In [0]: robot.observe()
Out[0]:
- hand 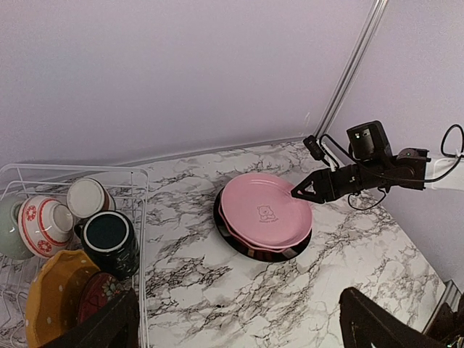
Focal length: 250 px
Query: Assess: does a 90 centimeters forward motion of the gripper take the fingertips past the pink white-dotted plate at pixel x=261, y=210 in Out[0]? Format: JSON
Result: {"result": true}
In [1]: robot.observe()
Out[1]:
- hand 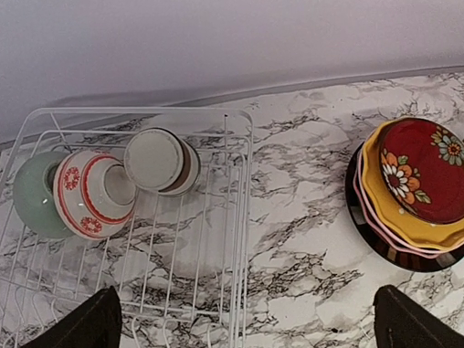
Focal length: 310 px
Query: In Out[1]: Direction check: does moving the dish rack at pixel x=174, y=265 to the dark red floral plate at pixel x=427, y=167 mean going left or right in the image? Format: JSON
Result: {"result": "right"}
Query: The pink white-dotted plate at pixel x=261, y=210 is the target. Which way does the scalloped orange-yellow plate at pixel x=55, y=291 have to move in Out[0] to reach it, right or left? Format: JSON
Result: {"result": "right"}
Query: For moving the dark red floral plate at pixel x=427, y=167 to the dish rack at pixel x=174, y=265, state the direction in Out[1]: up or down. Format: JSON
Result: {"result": "down"}
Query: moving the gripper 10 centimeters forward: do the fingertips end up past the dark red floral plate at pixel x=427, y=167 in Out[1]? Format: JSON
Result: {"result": false}
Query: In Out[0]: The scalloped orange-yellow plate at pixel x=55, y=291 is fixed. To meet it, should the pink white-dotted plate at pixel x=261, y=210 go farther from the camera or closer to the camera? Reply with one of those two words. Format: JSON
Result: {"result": "closer"}
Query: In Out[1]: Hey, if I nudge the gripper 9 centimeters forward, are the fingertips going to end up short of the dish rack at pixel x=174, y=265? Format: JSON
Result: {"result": true}
